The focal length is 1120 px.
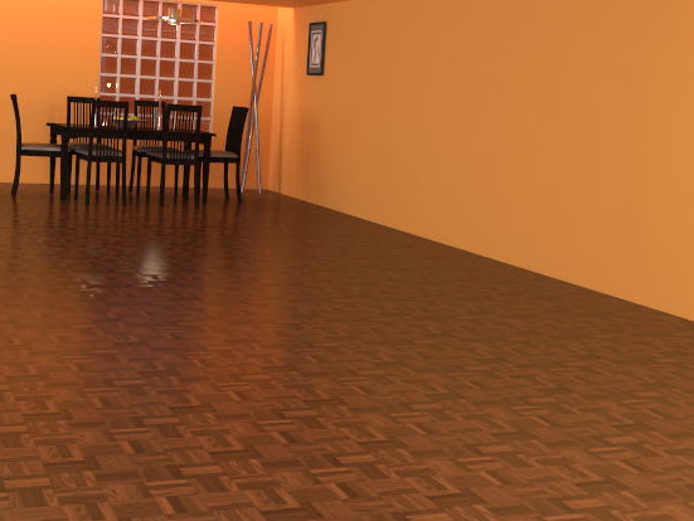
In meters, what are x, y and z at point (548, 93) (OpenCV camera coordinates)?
(1.15, -0.95, 6.35)

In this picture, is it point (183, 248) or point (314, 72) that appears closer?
point (183, 248)

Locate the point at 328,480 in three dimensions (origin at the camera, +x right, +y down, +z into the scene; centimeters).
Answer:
(-5, 54, 278)

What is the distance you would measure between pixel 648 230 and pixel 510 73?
1604 millimetres

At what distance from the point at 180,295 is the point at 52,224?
2457 mm

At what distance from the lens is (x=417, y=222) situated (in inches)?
309

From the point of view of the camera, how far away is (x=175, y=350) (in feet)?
13.2

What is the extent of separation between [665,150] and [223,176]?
19.1 ft

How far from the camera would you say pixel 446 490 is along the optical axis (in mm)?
2765

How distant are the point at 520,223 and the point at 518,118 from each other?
624 mm

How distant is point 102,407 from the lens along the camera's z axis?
3.26 metres

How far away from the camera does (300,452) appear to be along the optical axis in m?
2.98

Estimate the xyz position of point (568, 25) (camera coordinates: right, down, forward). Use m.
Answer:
(1.23, -1.30, 6.16)

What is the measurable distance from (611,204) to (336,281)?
4.87 feet

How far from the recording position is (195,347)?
13.4 feet

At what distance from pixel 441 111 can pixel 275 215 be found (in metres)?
1.70

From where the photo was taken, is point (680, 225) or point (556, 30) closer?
point (680, 225)

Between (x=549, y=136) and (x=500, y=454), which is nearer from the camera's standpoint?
(x=500, y=454)

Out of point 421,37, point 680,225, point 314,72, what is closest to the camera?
point 680,225

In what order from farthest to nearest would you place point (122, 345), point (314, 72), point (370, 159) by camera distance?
point (314, 72) > point (370, 159) > point (122, 345)

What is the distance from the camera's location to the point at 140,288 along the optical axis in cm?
516

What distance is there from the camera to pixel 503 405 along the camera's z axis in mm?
3568

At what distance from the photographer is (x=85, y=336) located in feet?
13.6
